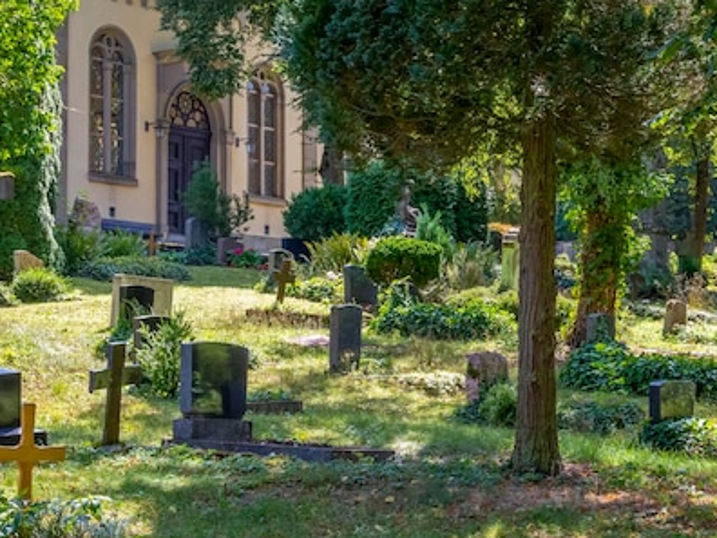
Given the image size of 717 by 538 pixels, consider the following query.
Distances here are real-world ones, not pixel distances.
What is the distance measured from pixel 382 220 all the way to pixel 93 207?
7.65 meters

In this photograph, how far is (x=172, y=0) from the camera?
32.8 m

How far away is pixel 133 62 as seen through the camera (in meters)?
35.5

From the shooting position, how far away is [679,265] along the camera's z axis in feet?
104

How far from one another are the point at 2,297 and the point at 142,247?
8.95 metres

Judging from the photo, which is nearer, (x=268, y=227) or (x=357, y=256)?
(x=357, y=256)

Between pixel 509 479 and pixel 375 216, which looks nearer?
pixel 509 479

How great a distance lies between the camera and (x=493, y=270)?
2668 cm

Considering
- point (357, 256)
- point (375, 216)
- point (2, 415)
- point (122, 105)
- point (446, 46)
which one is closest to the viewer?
point (446, 46)

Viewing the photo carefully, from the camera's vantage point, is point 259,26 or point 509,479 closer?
point 509,479

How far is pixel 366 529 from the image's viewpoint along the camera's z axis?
8.40m

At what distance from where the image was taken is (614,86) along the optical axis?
9.69 meters

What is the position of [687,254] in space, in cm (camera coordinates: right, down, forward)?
(809, -36, 3452)

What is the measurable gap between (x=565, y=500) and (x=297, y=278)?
52.0 feet

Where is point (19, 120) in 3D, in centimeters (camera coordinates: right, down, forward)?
(-419, -183, 1740)

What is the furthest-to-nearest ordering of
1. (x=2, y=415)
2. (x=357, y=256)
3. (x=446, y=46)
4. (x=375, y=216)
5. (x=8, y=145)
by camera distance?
(x=375, y=216), (x=357, y=256), (x=8, y=145), (x=2, y=415), (x=446, y=46)

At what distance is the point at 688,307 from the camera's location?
85.8ft

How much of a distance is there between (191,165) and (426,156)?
2745cm

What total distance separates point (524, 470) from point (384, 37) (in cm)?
325

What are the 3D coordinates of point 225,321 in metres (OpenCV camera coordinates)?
(-1.89, 0.75, 20.04)

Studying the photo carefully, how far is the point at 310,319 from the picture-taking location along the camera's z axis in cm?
2087

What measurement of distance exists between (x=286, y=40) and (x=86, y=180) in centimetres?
2343

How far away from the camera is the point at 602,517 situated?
883cm
